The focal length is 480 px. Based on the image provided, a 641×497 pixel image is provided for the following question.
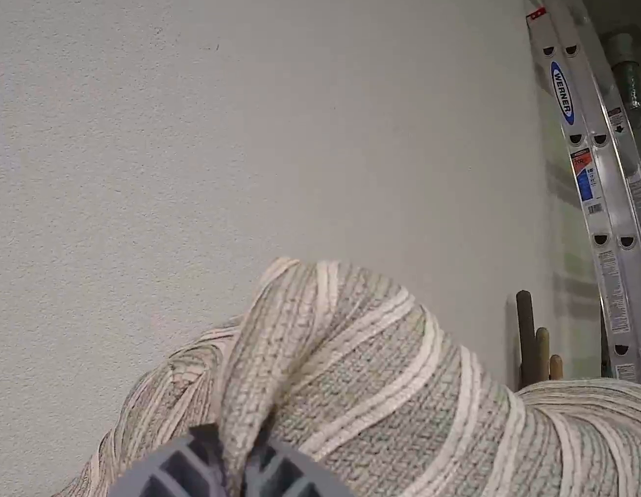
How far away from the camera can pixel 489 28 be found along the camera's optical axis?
4.438 feet

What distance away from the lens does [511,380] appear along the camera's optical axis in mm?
1199

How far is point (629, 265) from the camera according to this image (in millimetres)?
1346

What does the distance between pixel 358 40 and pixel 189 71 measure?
395 mm

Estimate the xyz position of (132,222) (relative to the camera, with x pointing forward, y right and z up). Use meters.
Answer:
(0.551, -0.222, 0.036)

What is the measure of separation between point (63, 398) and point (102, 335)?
0.083 m

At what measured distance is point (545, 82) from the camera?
1581 millimetres

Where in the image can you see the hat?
[489, 473]

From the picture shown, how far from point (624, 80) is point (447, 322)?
271.4 cm

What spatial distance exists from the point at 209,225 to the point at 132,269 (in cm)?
12.9

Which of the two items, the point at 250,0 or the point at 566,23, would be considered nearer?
the point at 250,0

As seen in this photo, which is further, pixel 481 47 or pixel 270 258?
pixel 481 47

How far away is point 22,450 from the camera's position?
419 millimetres

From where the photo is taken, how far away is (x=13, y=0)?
48.3 centimetres

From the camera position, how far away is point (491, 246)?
1.180 metres

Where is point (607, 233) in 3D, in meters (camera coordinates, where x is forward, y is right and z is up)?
(1.392, 0.813, 0.052)

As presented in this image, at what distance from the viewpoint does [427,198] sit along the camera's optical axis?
1007 mm

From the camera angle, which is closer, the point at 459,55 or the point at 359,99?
the point at 359,99
